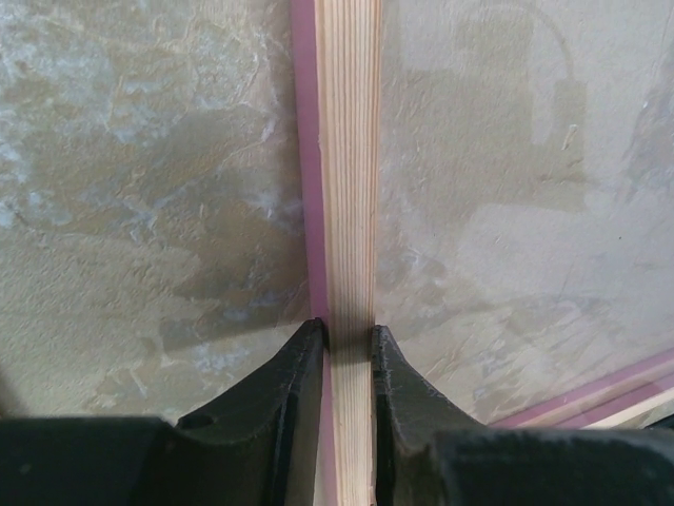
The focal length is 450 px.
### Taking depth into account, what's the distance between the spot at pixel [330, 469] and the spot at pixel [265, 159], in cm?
13.0 cm.

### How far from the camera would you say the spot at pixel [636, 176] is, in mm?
181 mm.

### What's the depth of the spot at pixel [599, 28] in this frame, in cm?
13.9 cm.

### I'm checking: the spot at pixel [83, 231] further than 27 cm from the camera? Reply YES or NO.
NO.

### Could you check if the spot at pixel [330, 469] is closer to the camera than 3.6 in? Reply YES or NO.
NO.

